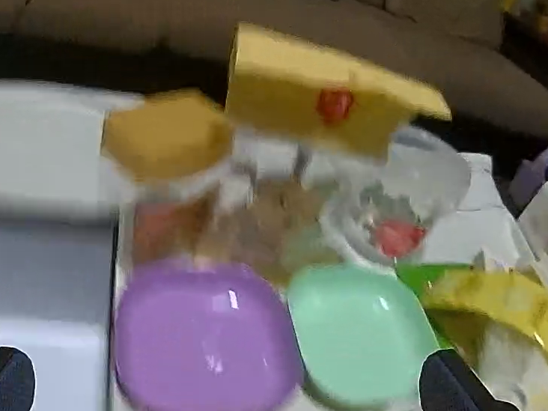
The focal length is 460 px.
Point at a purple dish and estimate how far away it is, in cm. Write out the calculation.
Pixel: (206, 345)
Opposite edges: (113, 342), (296, 342)
Span in pixels = 296 − 113 = 183 px
True span ≈ 12.9 cm
Depth = focal length × true span / span in pixels = 460 × 12.9 / 183 = 32.4 cm
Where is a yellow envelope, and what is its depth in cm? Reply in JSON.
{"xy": [323, 95], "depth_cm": 27.6}
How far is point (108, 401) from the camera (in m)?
0.267
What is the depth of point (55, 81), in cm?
95.2
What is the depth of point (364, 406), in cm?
30.0
